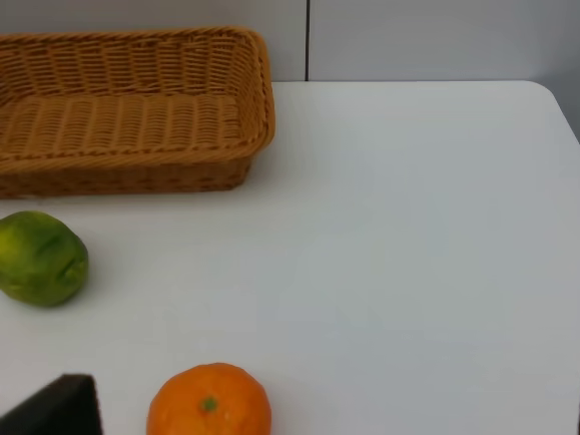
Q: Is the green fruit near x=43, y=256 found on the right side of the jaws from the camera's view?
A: no
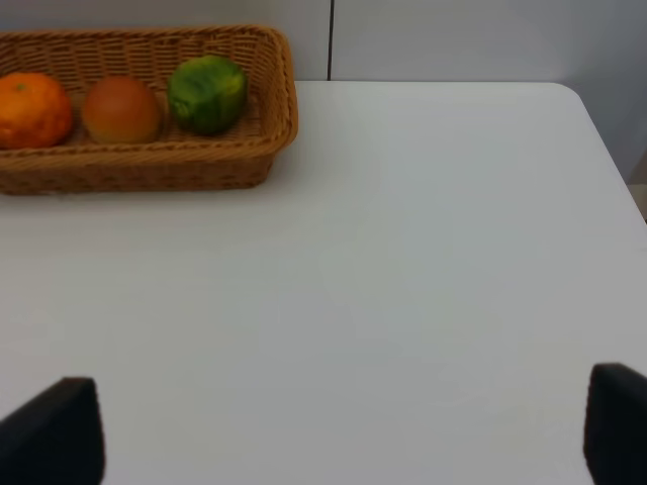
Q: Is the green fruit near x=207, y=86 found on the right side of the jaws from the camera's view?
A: no
